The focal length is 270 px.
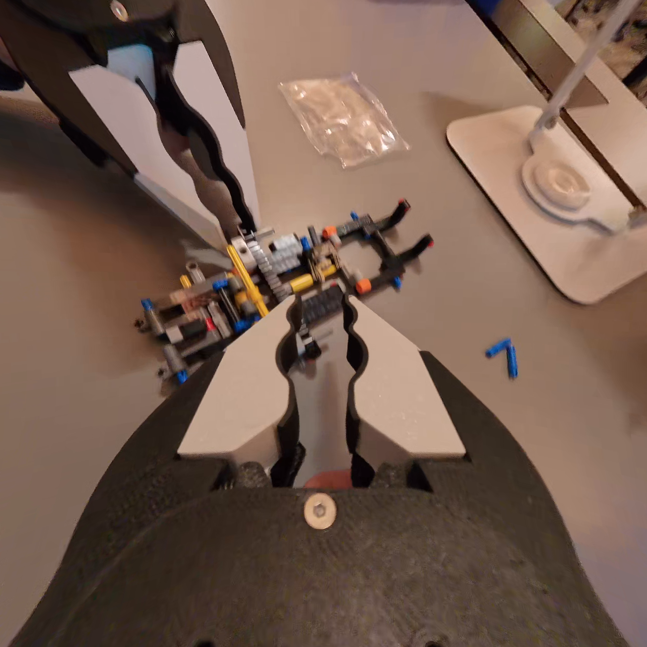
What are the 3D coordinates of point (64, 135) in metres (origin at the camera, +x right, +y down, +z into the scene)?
(-0.194, -0.141, 0.204)

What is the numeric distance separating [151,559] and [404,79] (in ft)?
1.399

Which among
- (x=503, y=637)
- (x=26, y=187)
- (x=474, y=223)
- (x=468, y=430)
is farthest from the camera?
(x=474, y=223)

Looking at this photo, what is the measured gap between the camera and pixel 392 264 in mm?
209

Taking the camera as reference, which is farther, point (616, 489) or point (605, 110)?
point (605, 110)

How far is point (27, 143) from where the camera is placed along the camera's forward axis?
19.6 cm

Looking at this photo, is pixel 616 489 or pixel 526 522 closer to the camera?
pixel 526 522

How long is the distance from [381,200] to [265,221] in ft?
0.347

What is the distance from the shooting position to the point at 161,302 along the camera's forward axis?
0.165 metres

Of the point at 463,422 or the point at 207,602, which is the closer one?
the point at 207,602

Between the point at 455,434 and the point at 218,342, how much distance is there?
139mm

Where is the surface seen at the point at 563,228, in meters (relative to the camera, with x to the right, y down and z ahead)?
(0.235, -0.093, 0.266)

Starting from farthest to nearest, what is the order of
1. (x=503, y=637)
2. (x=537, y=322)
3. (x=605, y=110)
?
1. (x=605, y=110)
2. (x=537, y=322)
3. (x=503, y=637)

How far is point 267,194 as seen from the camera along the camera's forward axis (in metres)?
0.221

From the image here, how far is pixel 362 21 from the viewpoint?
32.9 centimetres

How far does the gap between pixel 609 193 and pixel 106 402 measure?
0.496 metres

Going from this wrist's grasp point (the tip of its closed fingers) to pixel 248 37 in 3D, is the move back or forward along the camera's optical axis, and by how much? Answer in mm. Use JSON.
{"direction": "forward", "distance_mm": 128}

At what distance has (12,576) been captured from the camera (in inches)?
4.89

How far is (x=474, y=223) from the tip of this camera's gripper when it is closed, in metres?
0.190

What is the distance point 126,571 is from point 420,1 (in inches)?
23.72

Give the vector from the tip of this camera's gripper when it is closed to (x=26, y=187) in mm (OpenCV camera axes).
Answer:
(-204, -78, 33)

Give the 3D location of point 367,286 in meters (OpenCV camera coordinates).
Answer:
(0.031, -0.026, 0.191)

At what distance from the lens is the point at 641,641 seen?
16.2 centimetres

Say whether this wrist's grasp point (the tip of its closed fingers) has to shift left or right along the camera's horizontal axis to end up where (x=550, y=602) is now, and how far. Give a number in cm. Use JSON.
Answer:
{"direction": "right", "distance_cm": 3.3}

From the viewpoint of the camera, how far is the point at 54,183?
0.624 ft

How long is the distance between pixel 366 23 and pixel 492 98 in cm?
17.8

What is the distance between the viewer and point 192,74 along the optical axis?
0.142 metres
